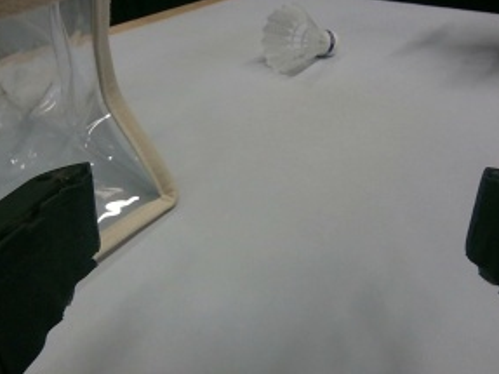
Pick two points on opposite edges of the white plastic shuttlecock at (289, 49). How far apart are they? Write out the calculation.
Physical span ≈ 5.7 cm
Edges: (275, 68), (312, 20)
Apparent span = √((312 - 275)² + (68 - 20)²) = 61 px
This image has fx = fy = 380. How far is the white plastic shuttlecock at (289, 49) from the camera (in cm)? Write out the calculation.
Distance = focal length × physical span / apparent span = 380 × 5.7 / 61 = 35.5 cm
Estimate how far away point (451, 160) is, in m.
0.248
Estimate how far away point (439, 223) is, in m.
0.203
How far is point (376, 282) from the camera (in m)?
0.173
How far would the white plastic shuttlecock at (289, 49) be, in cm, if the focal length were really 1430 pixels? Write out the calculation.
Distance = focal length × physical span / apparent span = 1430 × 5.7 / 61 = 133.6 cm
